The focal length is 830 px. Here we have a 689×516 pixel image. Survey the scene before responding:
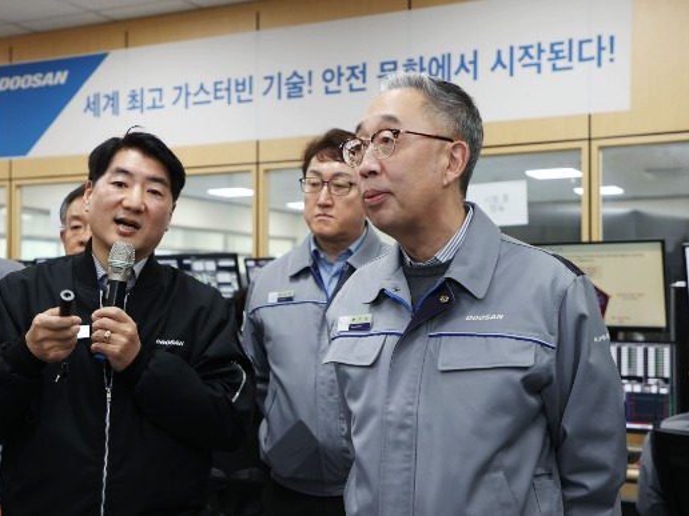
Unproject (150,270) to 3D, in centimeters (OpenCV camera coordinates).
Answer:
(-40, 2, 171)

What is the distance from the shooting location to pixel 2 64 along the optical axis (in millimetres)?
6958

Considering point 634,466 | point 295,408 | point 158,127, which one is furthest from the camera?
point 158,127

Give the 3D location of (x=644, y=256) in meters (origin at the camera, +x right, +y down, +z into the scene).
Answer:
(1.40, -0.01, 3.97)

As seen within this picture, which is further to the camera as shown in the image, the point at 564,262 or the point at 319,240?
the point at 319,240

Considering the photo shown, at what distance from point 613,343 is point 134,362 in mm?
2970

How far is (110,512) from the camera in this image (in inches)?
59.7

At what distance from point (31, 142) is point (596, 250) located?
480 centimetres

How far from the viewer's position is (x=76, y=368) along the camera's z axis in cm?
158

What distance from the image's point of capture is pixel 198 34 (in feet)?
20.8

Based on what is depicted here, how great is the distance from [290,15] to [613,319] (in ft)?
10.9

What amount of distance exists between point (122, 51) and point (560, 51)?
338 cm

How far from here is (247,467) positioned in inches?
125

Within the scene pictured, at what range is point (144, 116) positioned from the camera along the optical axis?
6450 millimetres

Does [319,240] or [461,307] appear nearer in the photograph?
[461,307]

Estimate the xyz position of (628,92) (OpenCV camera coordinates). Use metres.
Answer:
(1.70, -1.00, 5.11)

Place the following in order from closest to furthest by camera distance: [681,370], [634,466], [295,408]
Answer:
[295,408]
[634,466]
[681,370]

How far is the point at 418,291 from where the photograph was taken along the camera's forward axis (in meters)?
1.55

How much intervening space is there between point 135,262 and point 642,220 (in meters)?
4.15

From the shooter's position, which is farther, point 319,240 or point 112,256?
point 319,240

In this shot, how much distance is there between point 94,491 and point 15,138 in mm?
6042

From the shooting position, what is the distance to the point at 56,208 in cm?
677

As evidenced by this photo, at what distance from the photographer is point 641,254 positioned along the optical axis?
3.98 metres
